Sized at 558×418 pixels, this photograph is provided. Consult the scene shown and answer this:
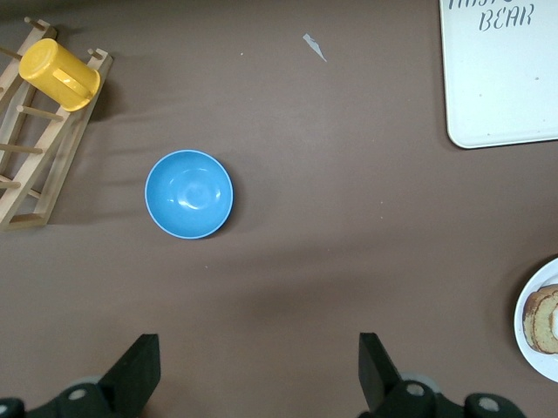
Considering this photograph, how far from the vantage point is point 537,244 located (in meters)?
0.549

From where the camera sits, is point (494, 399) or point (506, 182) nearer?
point (494, 399)

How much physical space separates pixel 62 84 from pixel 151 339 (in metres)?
0.458

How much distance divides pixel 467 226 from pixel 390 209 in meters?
0.131

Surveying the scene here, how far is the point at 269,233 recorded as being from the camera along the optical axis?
0.563 m

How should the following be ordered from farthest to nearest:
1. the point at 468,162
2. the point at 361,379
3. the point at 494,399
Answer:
the point at 468,162
the point at 361,379
the point at 494,399

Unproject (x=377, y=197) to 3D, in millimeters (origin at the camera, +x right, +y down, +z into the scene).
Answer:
(156, -26, 552)

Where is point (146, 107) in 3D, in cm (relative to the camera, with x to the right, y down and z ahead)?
(-22.3, -17.4, 55.3)

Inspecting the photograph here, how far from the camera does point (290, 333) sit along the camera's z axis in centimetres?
57.6

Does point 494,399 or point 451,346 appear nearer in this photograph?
point 494,399

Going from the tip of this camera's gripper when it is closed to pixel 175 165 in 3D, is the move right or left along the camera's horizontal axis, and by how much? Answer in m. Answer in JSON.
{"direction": "left", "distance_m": 0.156}

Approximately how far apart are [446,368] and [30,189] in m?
0.761

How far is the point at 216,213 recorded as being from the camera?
54.7 cm

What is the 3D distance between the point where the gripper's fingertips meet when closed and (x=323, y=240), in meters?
0.405

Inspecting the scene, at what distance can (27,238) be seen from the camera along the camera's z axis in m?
0.579

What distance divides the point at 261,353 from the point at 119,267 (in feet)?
0.937

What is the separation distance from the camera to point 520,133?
1.748ft

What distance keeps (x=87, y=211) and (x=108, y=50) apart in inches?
10.54

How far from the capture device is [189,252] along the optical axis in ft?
1.873

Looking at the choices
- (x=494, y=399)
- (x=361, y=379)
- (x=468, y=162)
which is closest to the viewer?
(x=494, y=399)

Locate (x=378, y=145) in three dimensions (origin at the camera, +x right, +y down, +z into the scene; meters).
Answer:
(0.157, -0.108, 0.545)

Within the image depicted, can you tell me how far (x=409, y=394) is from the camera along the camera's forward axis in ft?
0.330

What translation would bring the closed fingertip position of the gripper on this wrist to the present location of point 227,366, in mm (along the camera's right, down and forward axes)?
(-84, 205, 422)

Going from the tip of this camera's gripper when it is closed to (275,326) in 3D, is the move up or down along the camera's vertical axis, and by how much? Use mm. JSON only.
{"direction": "down", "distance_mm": 133}

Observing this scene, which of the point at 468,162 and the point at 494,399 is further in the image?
the point at 468,162

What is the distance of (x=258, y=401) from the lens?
1.934 feet

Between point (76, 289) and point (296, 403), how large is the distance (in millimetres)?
434
